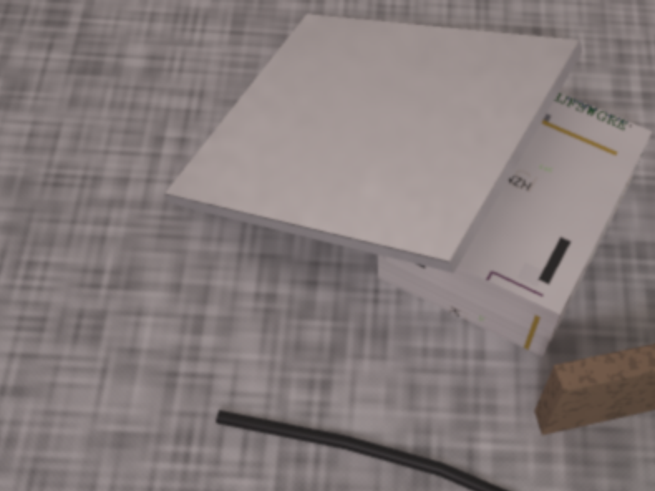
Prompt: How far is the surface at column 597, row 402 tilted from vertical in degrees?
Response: 0°

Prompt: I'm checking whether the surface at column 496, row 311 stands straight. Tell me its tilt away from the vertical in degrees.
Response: 0°

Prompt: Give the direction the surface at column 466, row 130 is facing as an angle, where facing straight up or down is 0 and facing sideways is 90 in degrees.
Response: 22°

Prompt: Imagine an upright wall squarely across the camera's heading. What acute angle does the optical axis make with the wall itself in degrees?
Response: 31°

